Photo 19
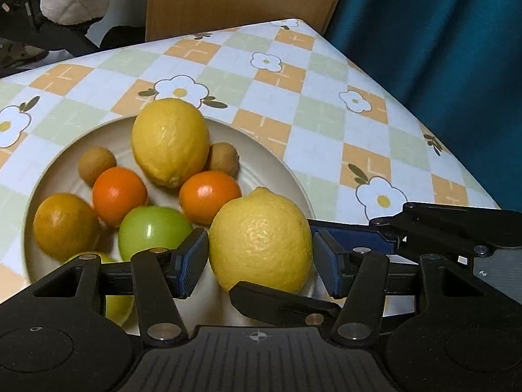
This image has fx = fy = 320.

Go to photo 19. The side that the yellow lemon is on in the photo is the left.
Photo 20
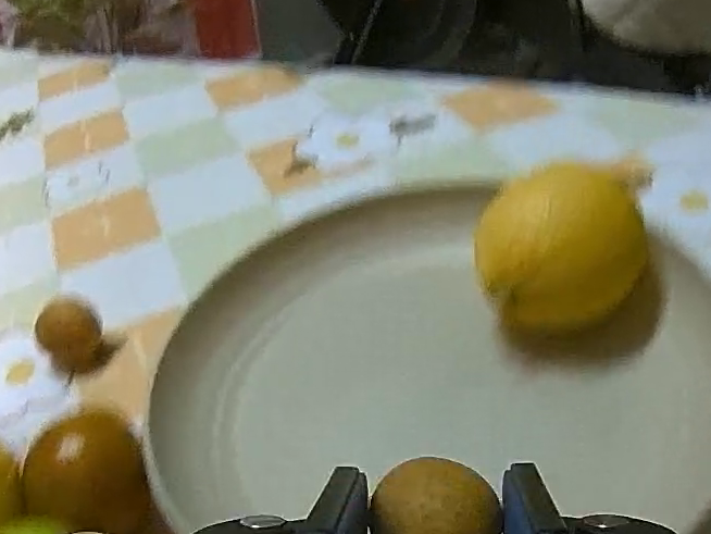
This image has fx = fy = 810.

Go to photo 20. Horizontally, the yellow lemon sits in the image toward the right.
